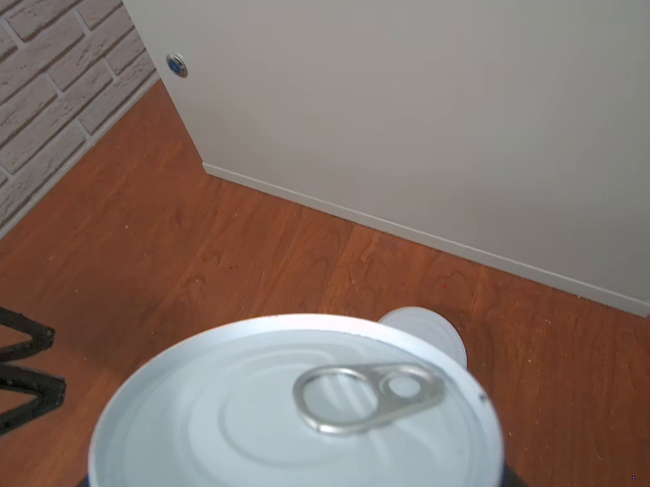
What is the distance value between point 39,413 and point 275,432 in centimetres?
23.0

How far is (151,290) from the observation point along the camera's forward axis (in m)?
0.460

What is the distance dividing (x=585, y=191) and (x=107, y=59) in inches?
32.44

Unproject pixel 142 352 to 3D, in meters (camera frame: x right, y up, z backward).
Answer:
(-0.205, -0.113, -0.414)

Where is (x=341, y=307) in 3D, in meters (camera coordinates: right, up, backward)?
(0.016, -0.064, -0.410)

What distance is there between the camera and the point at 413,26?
25.8 cm

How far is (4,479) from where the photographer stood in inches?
14.14

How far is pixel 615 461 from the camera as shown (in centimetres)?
31.0

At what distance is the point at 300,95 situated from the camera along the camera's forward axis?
0.355 m

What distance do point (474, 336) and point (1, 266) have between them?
0.631 m

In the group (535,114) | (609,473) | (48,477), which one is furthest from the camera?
(48,477)

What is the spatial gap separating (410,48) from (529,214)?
168mm

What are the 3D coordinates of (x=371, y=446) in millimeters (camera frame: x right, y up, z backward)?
(8, -33, -69)

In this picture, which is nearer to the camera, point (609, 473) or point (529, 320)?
point (609, 473)

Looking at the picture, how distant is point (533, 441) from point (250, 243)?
33.9 centimetres

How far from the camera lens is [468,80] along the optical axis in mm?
270

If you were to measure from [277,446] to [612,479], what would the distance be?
34.7cm

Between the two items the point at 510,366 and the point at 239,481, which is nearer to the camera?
the point at 239,481

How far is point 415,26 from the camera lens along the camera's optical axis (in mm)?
258

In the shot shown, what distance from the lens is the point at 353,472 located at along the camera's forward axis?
0.211ft

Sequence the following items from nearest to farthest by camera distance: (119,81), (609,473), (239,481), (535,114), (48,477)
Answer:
(239,481), (535,114), (609,473), (48,477), (119,81)

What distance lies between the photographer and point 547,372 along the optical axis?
35.0 centimetres

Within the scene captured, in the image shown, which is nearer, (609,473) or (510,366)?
(609,473)
